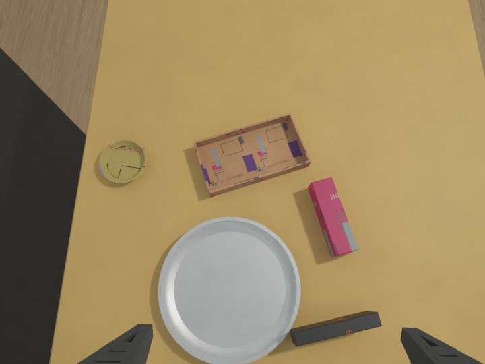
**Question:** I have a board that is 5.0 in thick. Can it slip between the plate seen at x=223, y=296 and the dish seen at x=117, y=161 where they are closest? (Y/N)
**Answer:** N

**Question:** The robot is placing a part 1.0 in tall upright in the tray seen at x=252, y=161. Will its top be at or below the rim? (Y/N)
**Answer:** N

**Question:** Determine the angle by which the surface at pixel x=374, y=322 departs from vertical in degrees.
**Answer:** 90

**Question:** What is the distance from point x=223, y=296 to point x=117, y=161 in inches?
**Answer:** 7.8

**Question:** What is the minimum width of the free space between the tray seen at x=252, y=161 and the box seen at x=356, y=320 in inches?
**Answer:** 6.3

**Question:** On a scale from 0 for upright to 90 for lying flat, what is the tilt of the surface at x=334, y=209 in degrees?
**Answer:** 90

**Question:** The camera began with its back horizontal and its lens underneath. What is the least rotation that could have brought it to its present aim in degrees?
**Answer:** 18

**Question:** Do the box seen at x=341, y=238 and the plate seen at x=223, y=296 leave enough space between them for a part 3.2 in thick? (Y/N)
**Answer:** N

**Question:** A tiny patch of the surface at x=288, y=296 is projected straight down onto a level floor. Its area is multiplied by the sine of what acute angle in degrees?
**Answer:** 63

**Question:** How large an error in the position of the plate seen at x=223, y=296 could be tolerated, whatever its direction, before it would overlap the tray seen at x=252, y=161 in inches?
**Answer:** 1.1

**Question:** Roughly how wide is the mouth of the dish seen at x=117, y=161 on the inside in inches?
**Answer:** 2.0

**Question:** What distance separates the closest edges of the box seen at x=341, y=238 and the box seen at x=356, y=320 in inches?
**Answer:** 2.3

